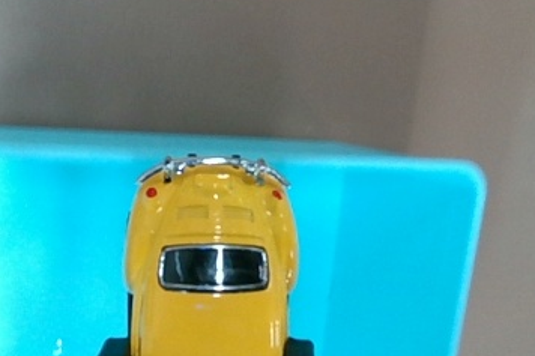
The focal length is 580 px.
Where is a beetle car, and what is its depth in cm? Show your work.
Location: (206, 341)
Opposite edges: (129, 330), (287, 331)
Apparent size = √((287 - 129)² + (331 - 330)²) = 158 px
True size ≈ 4.0 cm
Depth = focal length · true size / apparent size = 580 · 4.0 / 158 = 14.7 cm
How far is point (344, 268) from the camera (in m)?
0.328
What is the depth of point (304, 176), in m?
0.322
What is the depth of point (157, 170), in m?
0.154
